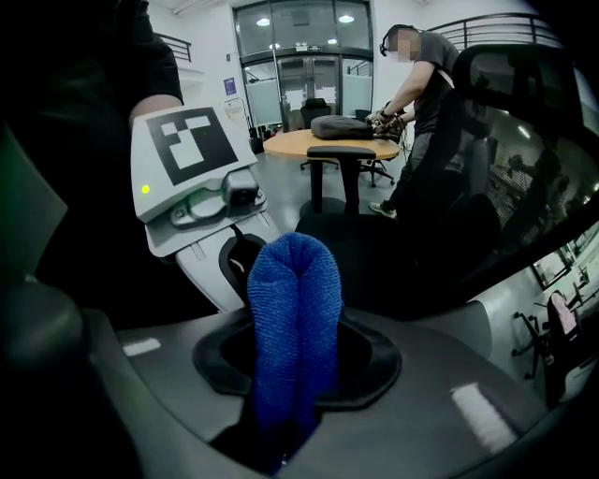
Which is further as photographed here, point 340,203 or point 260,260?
point 340,203

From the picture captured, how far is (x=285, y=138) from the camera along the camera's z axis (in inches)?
36.82

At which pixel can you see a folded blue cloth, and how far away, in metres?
(295, 308), 0.075 metres

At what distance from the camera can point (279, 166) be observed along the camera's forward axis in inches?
103.67

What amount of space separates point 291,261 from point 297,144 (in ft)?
2.905

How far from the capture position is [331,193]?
1.820m

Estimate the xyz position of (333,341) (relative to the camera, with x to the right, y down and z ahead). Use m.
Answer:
(0.019, 0.061, 0.067)

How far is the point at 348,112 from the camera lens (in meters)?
3.158

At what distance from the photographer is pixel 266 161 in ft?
9.708

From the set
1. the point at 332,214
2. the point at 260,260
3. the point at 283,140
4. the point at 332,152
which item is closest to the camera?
the point at 260,260

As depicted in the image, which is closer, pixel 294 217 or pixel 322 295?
pixel 322 295

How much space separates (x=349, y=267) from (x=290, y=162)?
9.202 ft

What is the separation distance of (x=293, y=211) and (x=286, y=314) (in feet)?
5.389

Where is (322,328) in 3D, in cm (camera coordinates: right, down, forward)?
(1.3, 5.2, 6.8)

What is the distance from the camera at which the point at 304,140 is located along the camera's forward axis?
834 mm

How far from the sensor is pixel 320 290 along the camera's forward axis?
0.077m

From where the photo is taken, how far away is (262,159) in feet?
10.094

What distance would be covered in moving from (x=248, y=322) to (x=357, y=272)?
1.421ft
